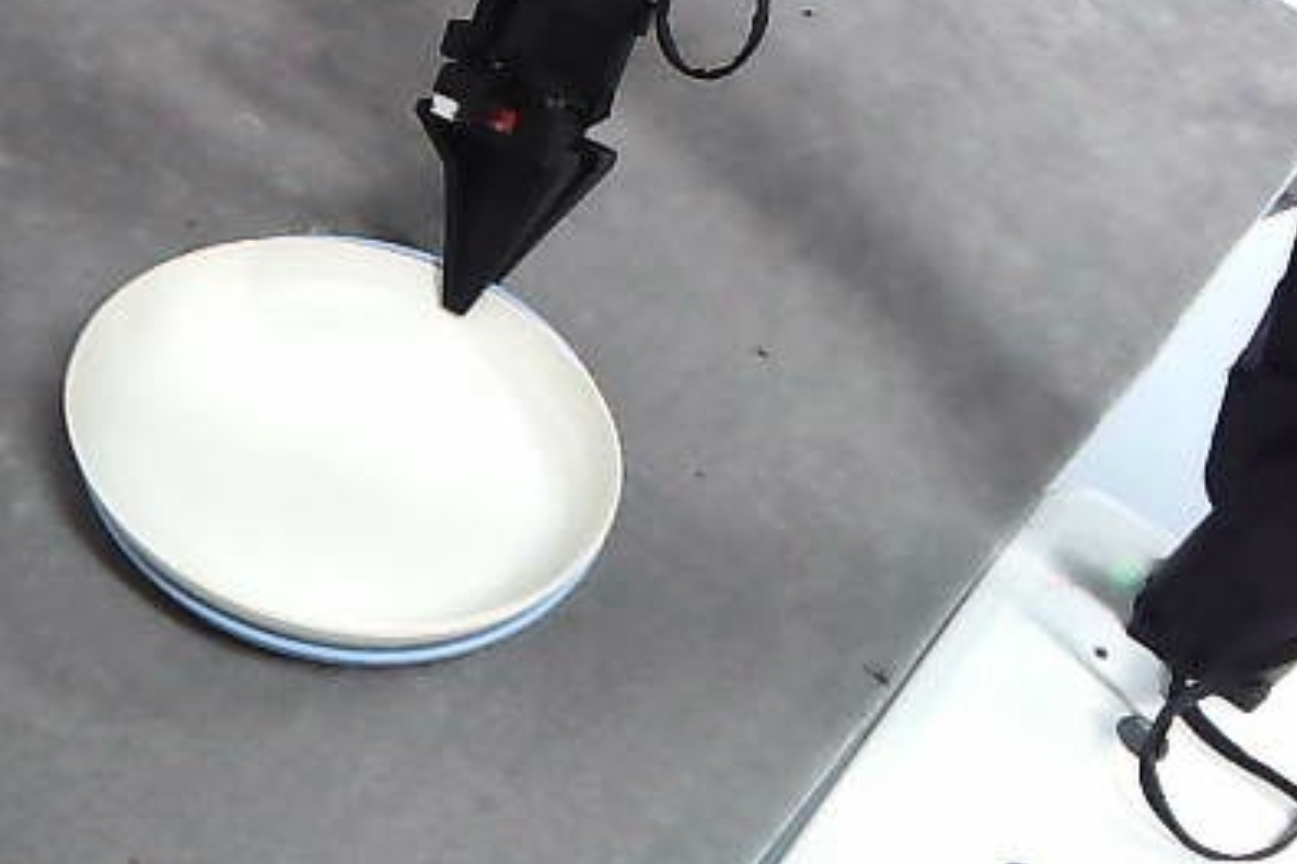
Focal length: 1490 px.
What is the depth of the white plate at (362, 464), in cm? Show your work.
True size ~ 20.1 cm
Edges: (73, 443), (618, 443)
Apparent size = 618 - 73 = 545 px
Distance = focal length * true size / apparent size = 1490 * 20.1 / 545 = 55.0 cm
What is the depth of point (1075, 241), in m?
0.737
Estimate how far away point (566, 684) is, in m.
0.532
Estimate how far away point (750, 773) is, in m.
0.526
